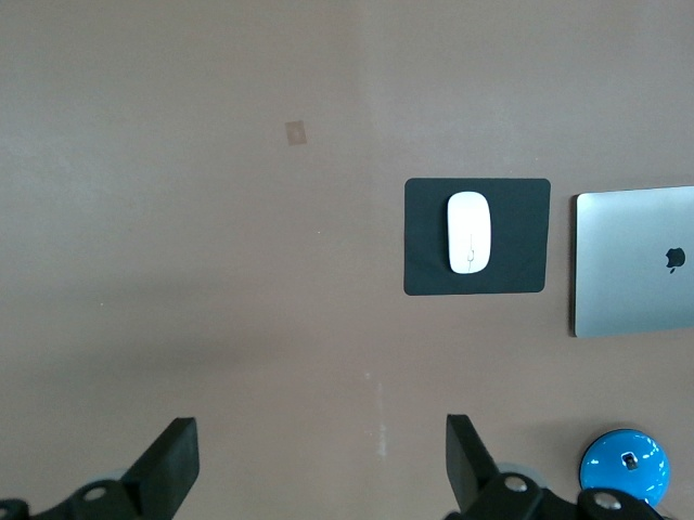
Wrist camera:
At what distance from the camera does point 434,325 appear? ~23.8 inches
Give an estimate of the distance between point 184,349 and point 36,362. ~7.9 inches
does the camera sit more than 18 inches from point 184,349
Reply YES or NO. YES
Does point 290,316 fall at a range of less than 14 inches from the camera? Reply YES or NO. NO
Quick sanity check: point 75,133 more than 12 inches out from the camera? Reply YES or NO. YES
